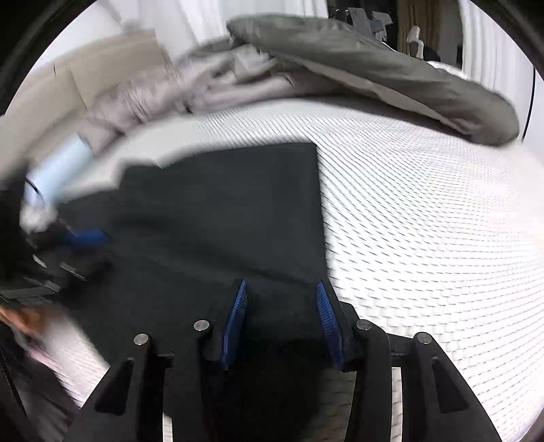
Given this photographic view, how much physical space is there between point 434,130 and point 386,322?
42.4 cm

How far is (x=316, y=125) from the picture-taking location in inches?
13.84

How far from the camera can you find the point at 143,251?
0.154 metres

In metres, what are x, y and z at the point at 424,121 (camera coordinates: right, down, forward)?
(0.337, -0.259, 0.344)

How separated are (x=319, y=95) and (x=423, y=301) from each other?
0.604 meters

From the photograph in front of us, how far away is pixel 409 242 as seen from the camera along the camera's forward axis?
0.161 m

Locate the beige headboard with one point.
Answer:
(85, 78)

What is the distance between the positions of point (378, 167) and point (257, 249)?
0.199m

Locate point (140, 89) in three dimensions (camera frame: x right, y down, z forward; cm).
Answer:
(-55.1, -57.8, 55.0)

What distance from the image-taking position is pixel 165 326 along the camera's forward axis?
0.111m

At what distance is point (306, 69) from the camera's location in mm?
440

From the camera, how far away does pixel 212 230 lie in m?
0.155

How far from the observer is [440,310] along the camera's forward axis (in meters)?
0.116

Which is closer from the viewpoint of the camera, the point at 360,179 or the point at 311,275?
the point at 311,275

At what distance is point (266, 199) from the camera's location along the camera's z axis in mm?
172

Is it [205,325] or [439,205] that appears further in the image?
[439,205]

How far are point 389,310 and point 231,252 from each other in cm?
12.0

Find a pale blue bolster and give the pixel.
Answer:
[58, 167]
